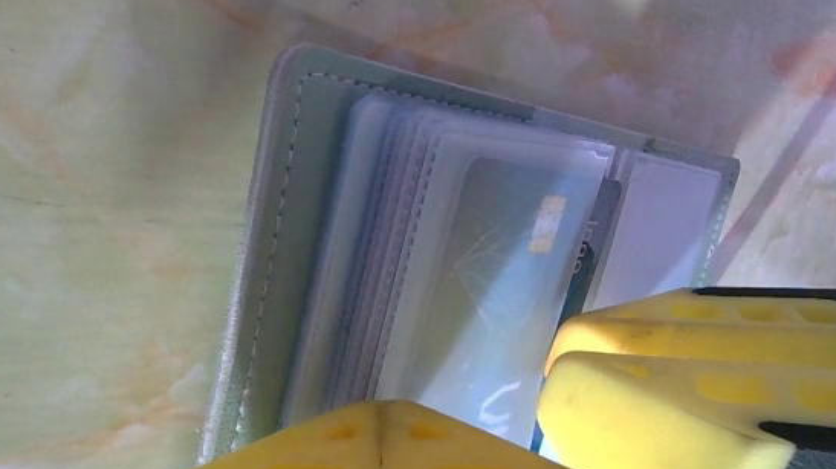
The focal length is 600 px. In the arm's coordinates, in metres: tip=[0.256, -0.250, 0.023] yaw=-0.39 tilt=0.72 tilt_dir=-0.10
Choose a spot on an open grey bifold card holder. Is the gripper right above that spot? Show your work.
Open grey bifold card holder: at (268, 239)
Going straight down, the gripper lands at: (376, 391)
Offset right in the picture ~ -0.014 m
Offset up in the picture ~ 0.028 m
Picture right, in the arm's axes = (cos(yaw), sin(yaw)) = (cos(-0.39), sin(-0.39)) = (0.925, -0.380)
Picture up, in the arm's axes = (-sin(yaw), cos(yaw)) = (0.380, 0.925)
Move = offset right * picture right + offset up * picture up = -0.014 * (0.925, -0.380) + 0.028 * (0.380, 0.925) = (-0.002, 0.031) m
Target = tip + move = (0.256, -0.250) + (-0.002, 0.031) = (0.254, -0.219) m
Distance to move = sqrt((-0.002)**2 + 0.031**2) = 0.031 m
Lined up (within 0.02 m)? 0.031 >= 0.02, so no
